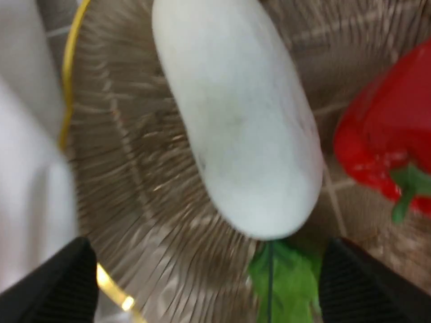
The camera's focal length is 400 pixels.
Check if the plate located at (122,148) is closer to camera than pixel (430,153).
No.
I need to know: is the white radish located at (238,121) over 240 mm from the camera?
No.
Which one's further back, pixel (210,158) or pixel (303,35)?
Pixel (303,35).
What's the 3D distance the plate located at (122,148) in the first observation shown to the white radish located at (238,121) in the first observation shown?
78 mm.
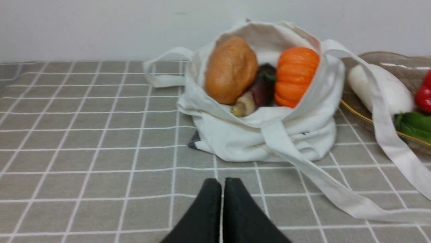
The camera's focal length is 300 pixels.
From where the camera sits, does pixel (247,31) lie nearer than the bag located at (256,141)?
No.
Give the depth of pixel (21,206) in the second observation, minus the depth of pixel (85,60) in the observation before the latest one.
87 mm.
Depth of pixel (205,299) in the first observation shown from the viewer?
225 mm.
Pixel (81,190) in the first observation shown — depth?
220 mm.
